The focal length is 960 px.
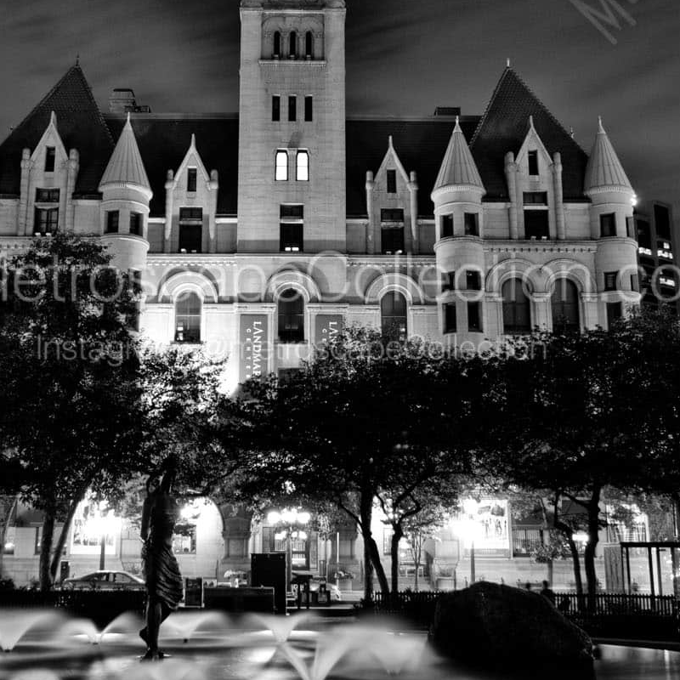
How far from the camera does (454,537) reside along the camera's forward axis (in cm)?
5846

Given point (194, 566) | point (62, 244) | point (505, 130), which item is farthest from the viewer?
point (505, 130)

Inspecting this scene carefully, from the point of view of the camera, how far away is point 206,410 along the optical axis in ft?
142

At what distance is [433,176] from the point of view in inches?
2763

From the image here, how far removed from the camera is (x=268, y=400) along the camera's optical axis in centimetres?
3864

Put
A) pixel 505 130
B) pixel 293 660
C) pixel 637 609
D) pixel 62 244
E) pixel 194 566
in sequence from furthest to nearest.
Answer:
pixel 505 130, pixel 194 566, pixel 62 244, pixel 637 609, pixel 293 660

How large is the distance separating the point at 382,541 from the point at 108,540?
55.5 ft

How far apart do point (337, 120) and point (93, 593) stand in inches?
1785

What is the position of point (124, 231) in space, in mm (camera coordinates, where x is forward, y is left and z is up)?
(61286, 13937, 7015)

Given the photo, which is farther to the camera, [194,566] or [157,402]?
[194,566]

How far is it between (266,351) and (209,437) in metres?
23.5

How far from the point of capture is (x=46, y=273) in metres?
36.1

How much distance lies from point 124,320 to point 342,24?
122 feet

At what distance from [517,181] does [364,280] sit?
12.8 metres

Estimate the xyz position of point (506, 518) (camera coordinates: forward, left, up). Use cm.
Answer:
(5876, -1000, -1080)

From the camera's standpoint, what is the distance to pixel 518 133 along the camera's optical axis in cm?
7030

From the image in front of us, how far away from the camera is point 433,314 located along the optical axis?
63.7 meters

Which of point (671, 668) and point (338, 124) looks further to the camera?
point (338, 124)

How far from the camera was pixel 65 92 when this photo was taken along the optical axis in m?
70.2

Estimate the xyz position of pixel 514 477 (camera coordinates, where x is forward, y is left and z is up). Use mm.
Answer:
(37712, -6753, -5315)

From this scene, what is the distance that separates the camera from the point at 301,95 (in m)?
67.0

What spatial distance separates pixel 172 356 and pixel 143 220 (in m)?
26.8

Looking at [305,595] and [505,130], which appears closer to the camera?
[305,595]
